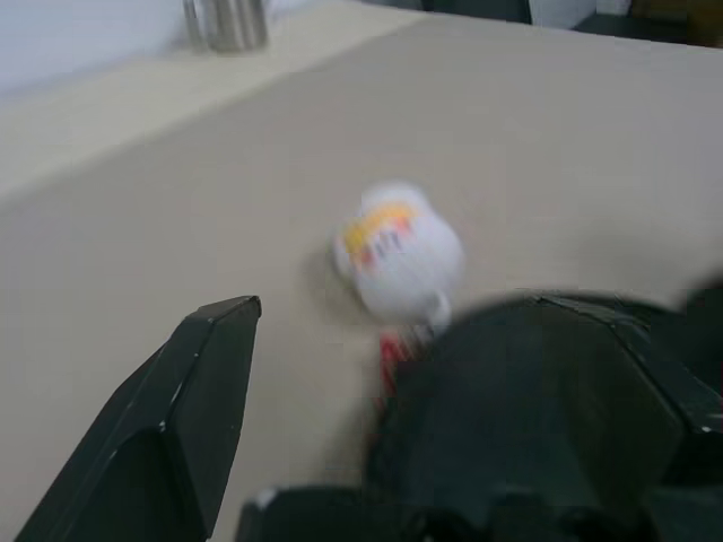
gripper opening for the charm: 0.059 m
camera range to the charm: 0.210 m
